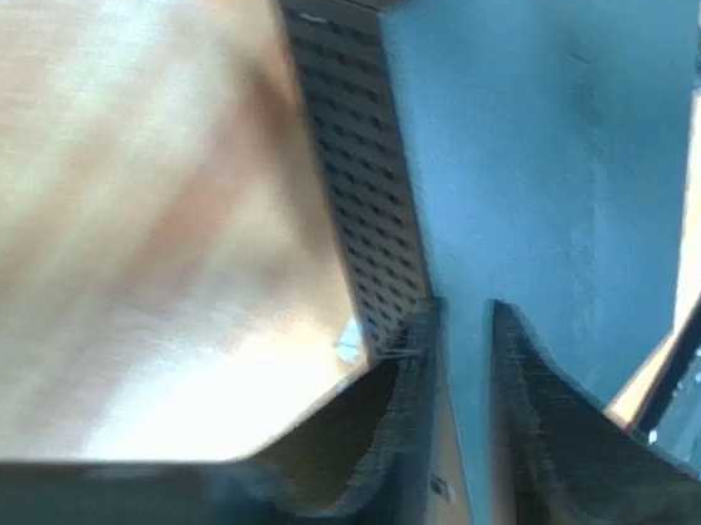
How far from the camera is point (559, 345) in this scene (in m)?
0.190

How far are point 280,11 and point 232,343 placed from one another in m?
0.060

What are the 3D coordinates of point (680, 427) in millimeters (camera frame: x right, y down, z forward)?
(167, 84, 397)

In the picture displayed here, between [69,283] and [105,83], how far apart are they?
30 millimetres

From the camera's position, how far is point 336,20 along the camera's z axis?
119 mm

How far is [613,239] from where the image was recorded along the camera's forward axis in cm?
19.0

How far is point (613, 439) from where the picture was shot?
8.5 cm

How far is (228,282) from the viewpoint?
0.477 feet

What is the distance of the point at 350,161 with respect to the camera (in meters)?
0.138

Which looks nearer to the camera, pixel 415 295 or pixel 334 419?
pixel 334 419

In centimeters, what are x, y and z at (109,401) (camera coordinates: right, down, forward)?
(-3.8, 2.2, 13.8)

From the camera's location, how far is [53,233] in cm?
11.8

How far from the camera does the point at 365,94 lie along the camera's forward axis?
124mm

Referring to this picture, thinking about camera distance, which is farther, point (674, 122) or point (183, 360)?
point (674, 122)

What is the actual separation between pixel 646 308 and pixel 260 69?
0.141 metres

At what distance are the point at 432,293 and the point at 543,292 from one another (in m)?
0.039

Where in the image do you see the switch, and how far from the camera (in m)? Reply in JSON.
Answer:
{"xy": [559, 84], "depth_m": 0.147}

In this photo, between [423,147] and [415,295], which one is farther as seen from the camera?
[415,295]
